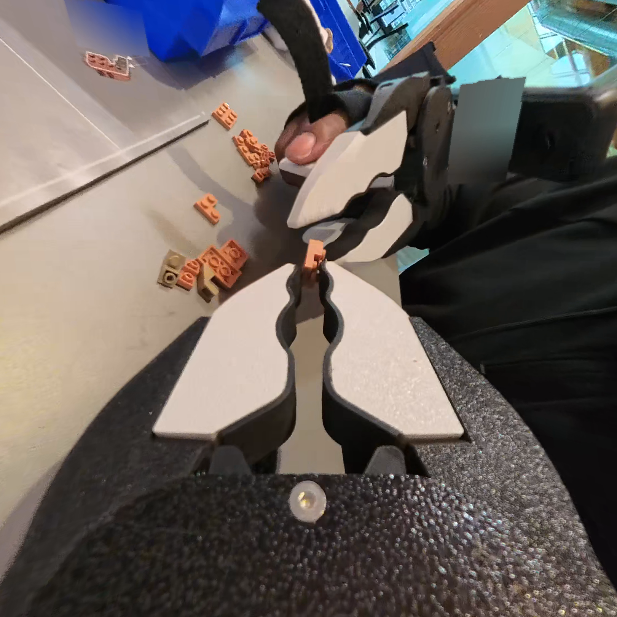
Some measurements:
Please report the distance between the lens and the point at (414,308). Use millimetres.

It's 353 millimetres away.

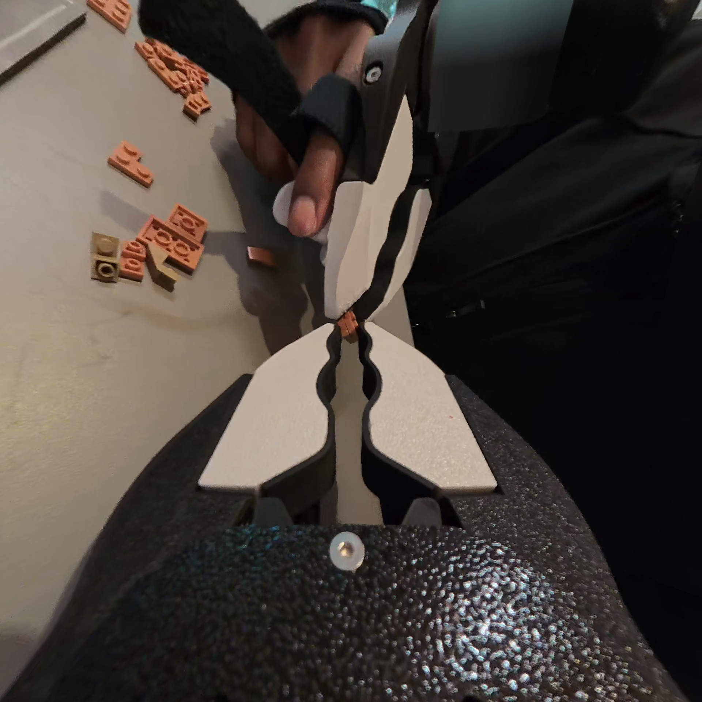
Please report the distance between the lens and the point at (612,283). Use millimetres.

It's 207 millimetres away.

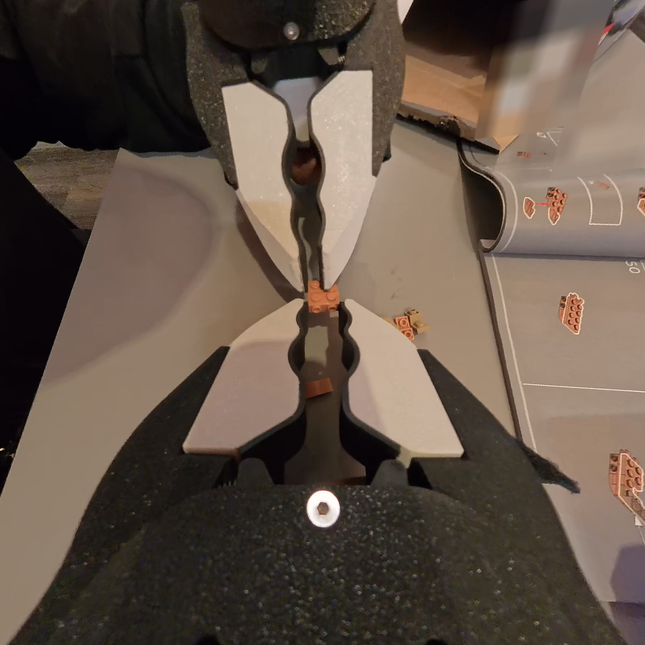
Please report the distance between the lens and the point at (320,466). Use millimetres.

It's 144 millimetres away.

